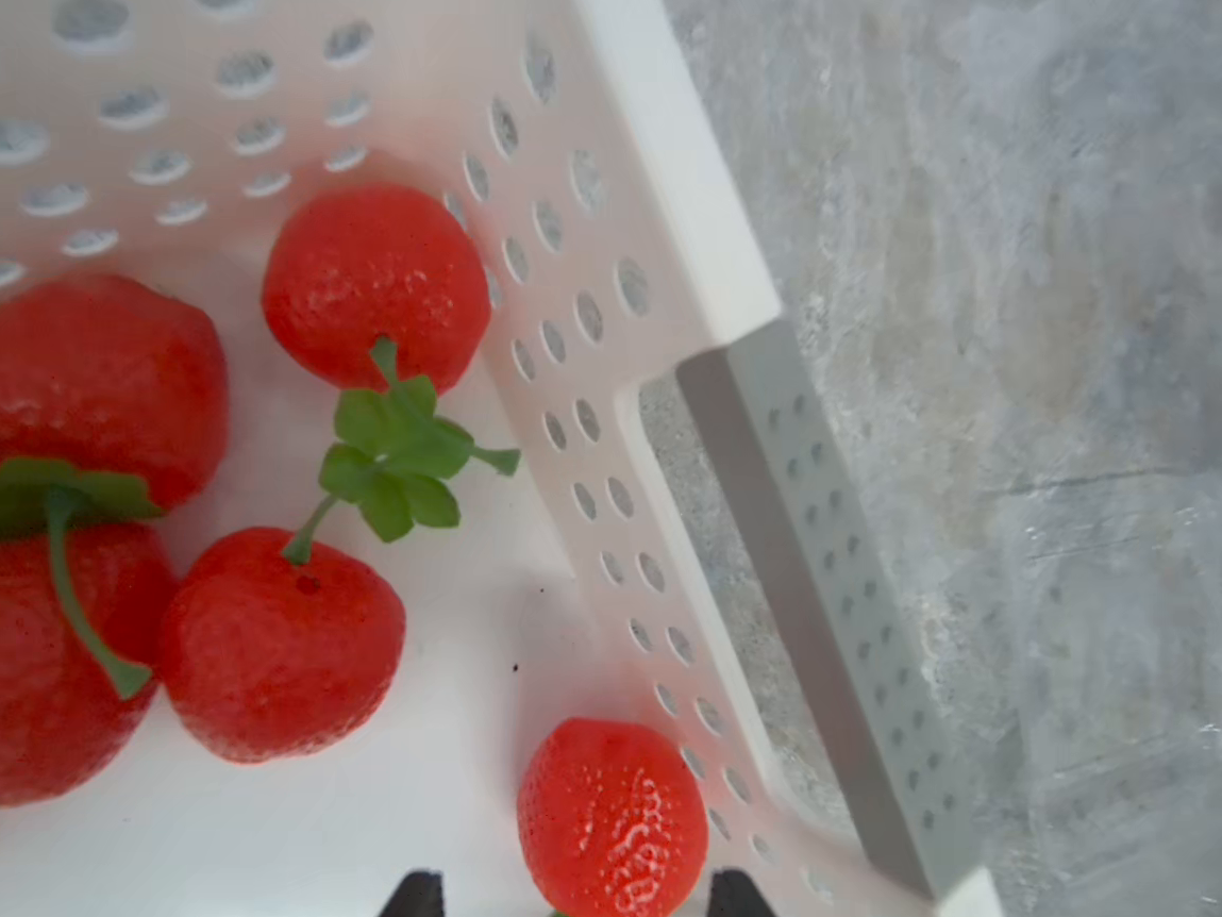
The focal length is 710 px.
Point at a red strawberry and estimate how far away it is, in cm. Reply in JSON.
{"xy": [279, 638], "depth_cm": 11.4}
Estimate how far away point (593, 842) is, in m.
0.136
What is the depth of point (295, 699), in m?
0.113
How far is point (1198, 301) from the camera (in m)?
0.249
